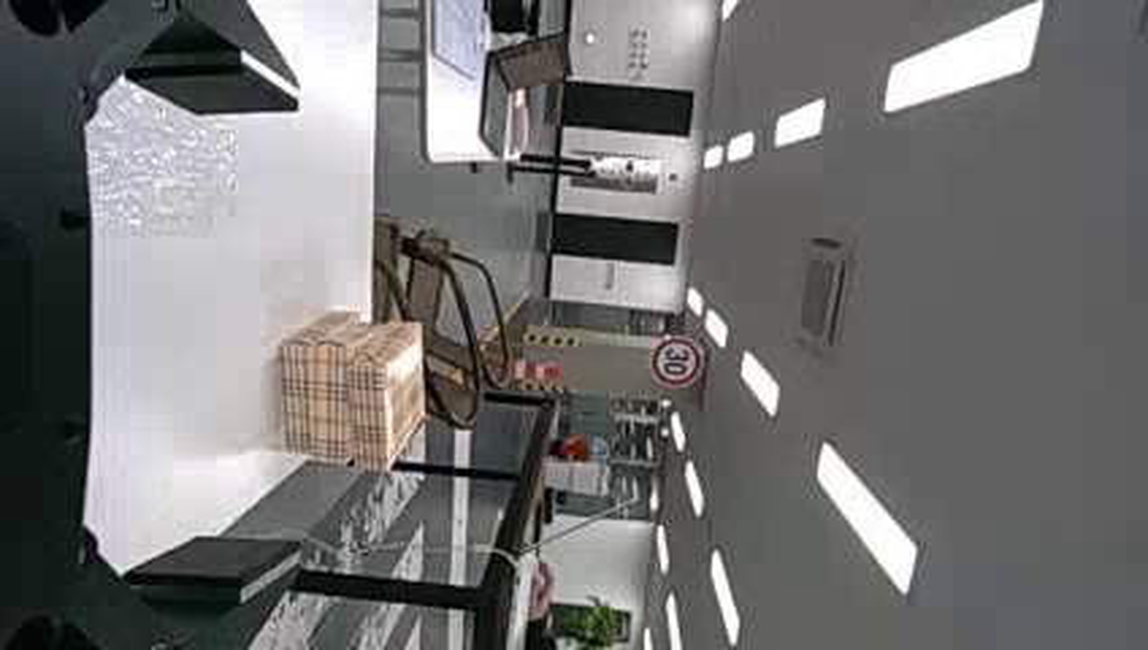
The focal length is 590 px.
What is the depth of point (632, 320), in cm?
1024.4
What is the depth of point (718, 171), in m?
8.41
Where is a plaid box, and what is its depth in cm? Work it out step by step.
Location: (388, 396)
Endpoints: (387, 326), (387, 469)
Span in pixels = 469 − 326 = 143 px
True span ≈ 12.8 cm
Depth = focal length × true span / span in pixels = 590 × 12.8 / 143 = 52.8 cm
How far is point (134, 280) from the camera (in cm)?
32.7
